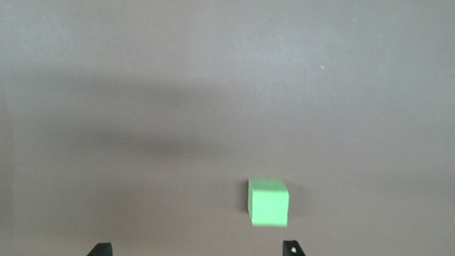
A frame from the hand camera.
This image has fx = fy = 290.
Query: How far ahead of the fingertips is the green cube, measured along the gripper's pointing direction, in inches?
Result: 11.9 inches
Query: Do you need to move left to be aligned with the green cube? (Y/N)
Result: N
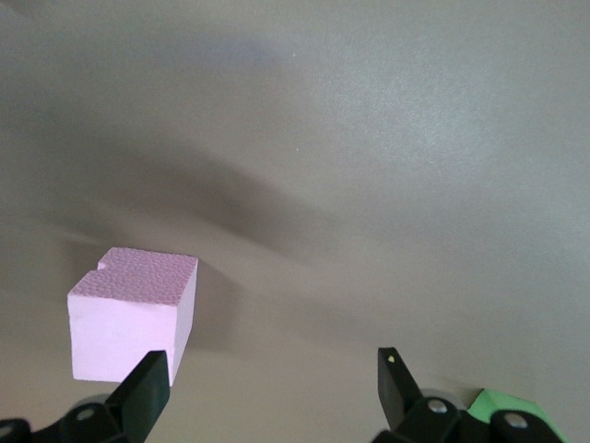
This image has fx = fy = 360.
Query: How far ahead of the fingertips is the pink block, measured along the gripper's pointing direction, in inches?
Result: 1.4 inches
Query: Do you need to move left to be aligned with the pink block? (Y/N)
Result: Y
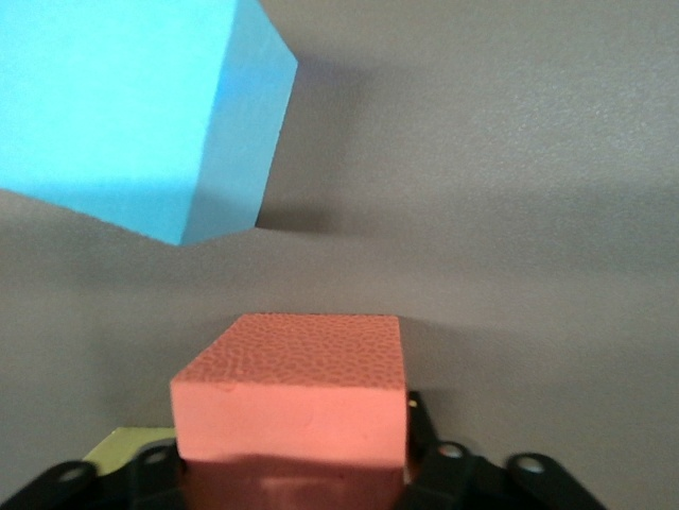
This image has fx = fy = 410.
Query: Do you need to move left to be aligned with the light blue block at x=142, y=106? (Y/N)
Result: Y
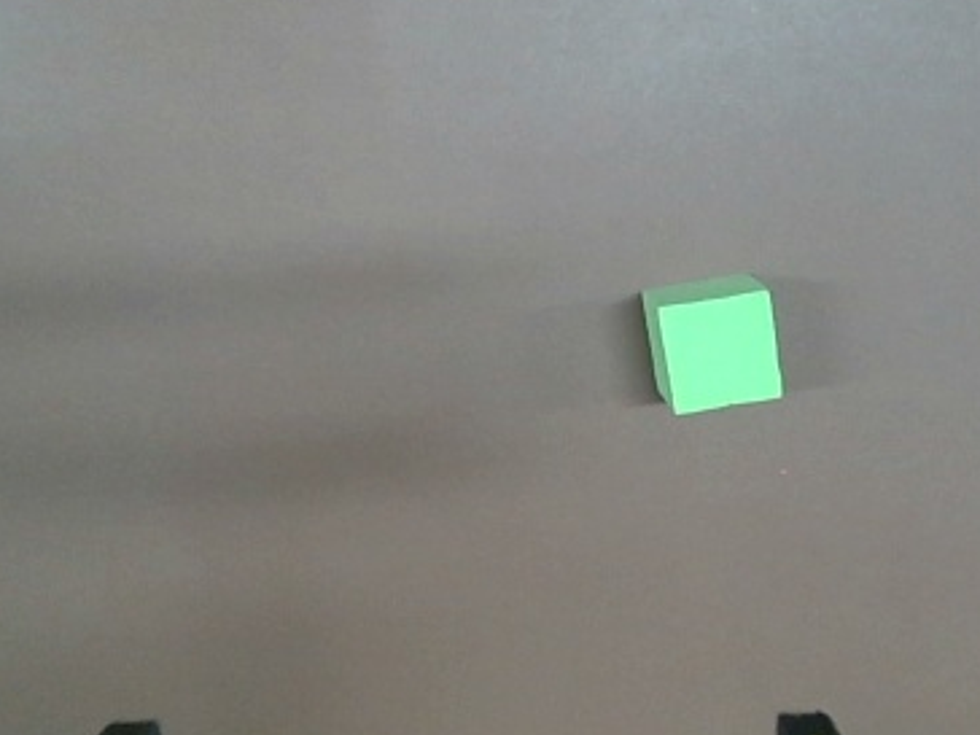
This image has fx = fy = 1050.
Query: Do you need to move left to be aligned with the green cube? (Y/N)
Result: N
